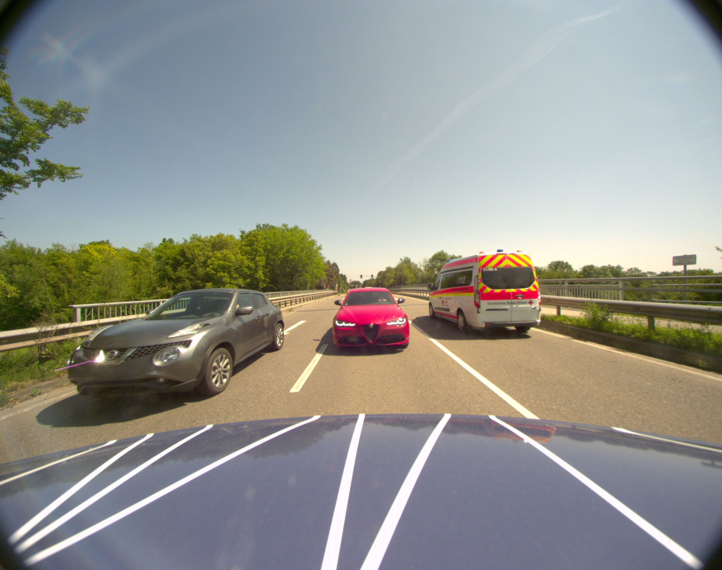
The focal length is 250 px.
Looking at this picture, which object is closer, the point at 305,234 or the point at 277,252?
the point at 305,234

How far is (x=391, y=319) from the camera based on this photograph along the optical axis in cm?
592

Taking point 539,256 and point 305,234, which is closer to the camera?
point 539,256

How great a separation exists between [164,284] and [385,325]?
45.7m

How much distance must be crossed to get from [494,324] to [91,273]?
218 feet

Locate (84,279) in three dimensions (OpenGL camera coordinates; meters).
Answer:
(-46.73, 1.41, -42.58)

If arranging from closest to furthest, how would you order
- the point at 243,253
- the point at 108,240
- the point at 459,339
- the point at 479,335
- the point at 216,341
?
1. the point at 216,341
2. the point at 479,335
3. the point at 459,339
4. the point at 243,253
5. the point at 108,240

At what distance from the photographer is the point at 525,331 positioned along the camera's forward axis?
5.50 m

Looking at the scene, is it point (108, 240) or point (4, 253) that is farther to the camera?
point (108, 240)

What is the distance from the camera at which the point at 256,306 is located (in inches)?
216

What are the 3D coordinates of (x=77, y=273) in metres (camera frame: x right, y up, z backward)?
(-49.37, 2.47, -43.88)

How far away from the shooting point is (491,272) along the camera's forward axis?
596 cm

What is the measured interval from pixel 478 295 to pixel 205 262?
4421 centimetres

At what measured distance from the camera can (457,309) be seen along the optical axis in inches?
304

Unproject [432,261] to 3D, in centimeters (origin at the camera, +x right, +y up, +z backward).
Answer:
(1562, 583, -5646)

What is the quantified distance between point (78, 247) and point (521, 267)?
8166 cm

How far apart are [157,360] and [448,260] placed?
56.9m

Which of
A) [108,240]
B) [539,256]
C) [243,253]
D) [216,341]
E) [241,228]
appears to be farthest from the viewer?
[108,240]

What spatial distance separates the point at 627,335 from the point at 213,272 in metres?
42.1

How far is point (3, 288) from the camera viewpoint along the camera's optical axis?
11629mm

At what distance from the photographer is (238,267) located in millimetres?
38719

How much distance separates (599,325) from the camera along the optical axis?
6284 mm

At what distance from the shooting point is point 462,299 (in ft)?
23.9
